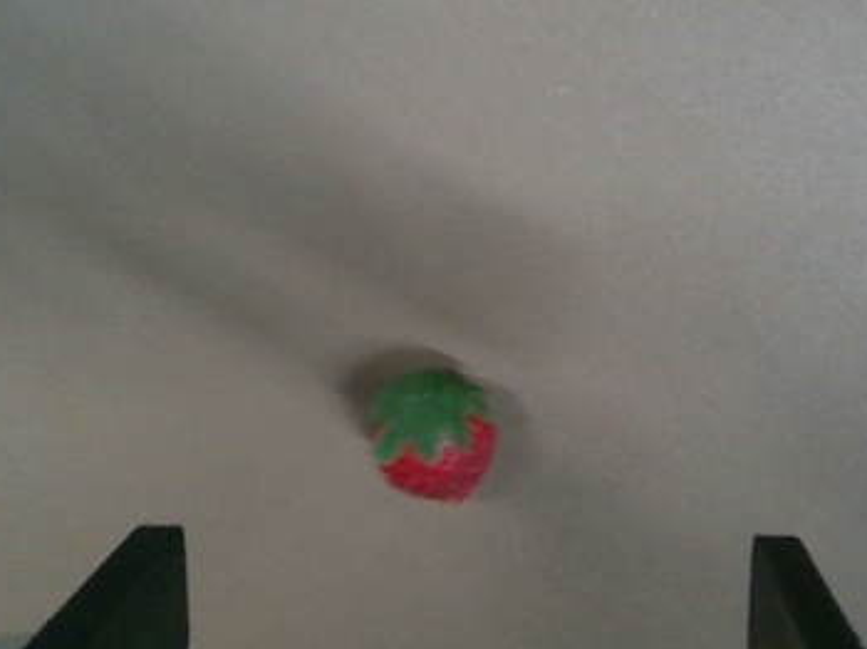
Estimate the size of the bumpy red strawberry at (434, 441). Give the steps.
Physical size ≈ 3.2 cm
Opposite edges: (434, 367), (434, 499)
Apparent size = 499 − 367 = 132 px
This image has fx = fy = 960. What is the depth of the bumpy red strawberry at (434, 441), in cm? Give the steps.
Depth = focal length × physical size ÷ apparent size = 960 × 3.2 ÷ 132 = 23.3 cm
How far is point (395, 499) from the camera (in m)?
0.255
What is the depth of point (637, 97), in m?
0.232
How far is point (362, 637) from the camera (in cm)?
26.4
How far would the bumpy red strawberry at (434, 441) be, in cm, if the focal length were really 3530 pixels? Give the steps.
Depth = focal length × physical size ÷ apparent size = 3530 × 3.2 ÷ 132 = 85.6 cm
